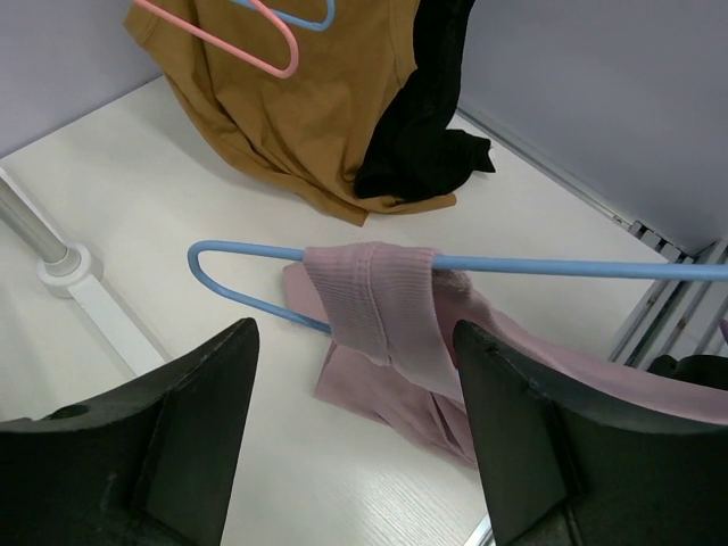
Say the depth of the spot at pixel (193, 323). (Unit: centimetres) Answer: 48.0 centimetres
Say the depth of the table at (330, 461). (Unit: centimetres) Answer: 42.4 centimetres
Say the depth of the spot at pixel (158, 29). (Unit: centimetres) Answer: 43.2 centimetres
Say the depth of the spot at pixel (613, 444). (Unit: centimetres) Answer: 6.0 centimetres
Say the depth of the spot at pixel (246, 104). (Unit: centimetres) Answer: 53.1 centimetres
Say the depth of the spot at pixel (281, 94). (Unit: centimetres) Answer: 53.2 centimetres
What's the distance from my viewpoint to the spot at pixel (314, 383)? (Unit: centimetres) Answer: 46.0 centimetres
